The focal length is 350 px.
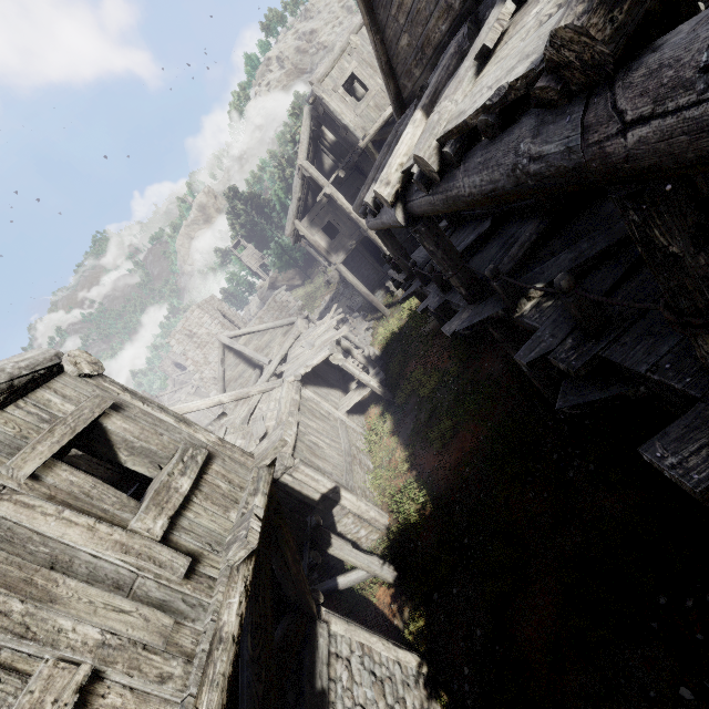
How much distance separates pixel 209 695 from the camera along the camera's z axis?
2.61 metres

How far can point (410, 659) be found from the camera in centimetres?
712

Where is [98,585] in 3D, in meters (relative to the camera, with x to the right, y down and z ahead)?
(-2.00, 1.80, 2.77)

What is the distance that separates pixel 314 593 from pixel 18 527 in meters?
5.58

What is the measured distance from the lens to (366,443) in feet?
50.9

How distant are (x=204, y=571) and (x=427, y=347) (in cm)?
1307

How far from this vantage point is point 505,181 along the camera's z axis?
2.93 m

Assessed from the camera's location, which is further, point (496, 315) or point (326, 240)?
point (326, 240)

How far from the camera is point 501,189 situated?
3066 millimetres

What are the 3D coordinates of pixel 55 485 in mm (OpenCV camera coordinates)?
(-2635, 1159, 3129)

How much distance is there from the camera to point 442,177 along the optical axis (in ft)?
13.5

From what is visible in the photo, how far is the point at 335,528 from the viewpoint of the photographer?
11.6 meters

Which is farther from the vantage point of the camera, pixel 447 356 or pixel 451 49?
pixel 447 356

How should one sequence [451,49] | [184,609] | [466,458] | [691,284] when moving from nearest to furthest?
[691,284], [184,609], [451,49], [466,458]

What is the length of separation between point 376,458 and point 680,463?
12592 millimetres

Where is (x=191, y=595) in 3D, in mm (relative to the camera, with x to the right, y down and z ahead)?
(-1454, 2144, 3154)

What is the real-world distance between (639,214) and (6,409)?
5.39 m

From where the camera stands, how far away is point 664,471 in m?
2.69

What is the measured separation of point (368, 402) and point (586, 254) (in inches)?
560

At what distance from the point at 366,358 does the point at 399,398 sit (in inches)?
138

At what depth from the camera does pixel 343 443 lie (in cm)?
1402

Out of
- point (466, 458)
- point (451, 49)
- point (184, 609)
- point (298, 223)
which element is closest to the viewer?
point (184, 609)

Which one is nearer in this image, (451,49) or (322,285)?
(451,49)
